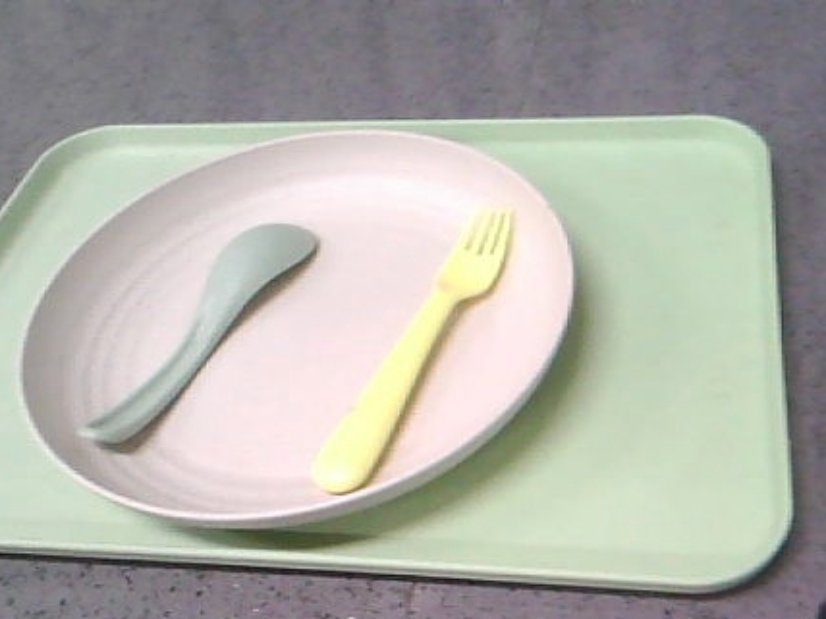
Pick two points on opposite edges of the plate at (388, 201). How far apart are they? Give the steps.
Physical size: about 21.9 cm
Edge pixels: (38, 435), (561, 226)
Size in the image = sqrt((561 - 38)^2 + (435 - 226)^2) = 563 px
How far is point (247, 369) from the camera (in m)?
0.401
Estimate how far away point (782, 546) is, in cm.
32.7
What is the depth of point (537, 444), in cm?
36.4
